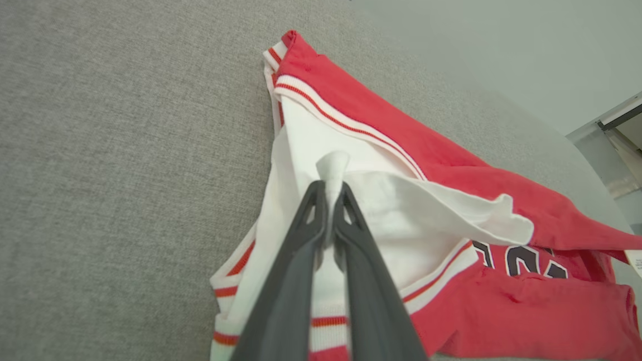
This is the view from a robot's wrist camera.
Less than 0.06 m between the lens and point (x=309, y=140)?
a: No b: Yes
Answer:
a
What depth does the camera see point (x=24, y=122) at?
a: 0.066 m b: 0.109 m
Answer:
b
Which is nearest the camera out of point (x=531, y=327) and point (x=188, y=123)?
a: point (x=188, y=123) b: point (x=531, y=327)
Answer:
a
